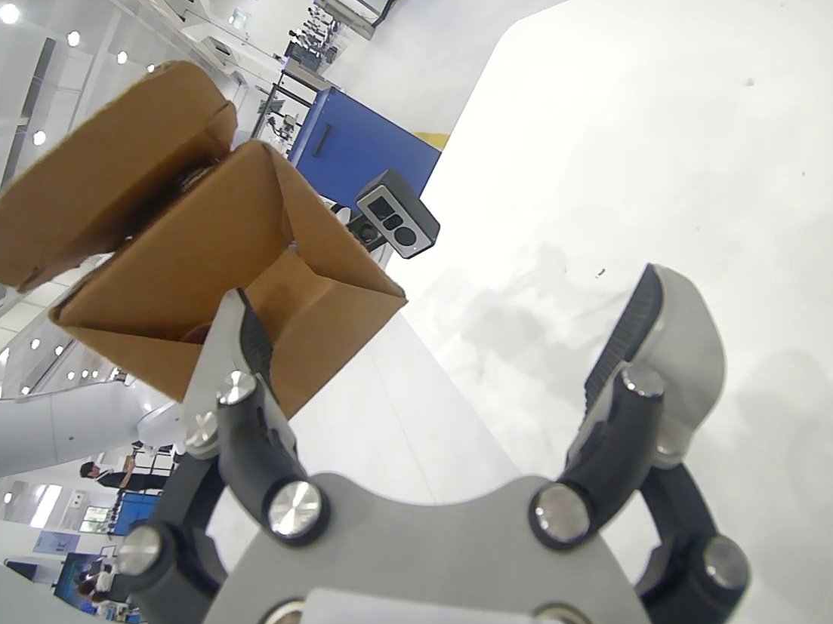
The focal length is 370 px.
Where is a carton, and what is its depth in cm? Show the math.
Pixel: (197, 220)
Opposite edges: (98, 351), (292, 166)
Size in the image = √((292 - 98)² + (351 - 166)²) = 268 px
True size ≈ 8.7 cm
Distance from the camera = focal length × true size / size in the image = 370 × 8.7 / 268 = 12.0 cm
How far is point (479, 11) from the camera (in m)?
2.583
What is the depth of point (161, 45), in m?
5.319
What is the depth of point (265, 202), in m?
0.131
